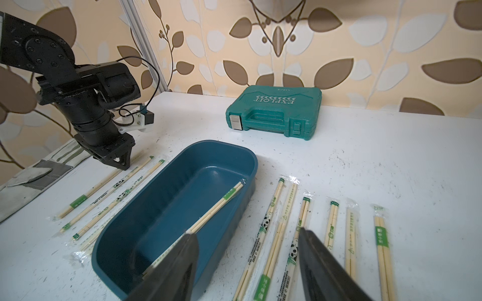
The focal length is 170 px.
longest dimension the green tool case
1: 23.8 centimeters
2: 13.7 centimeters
1
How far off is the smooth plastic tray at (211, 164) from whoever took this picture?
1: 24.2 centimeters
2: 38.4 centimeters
2
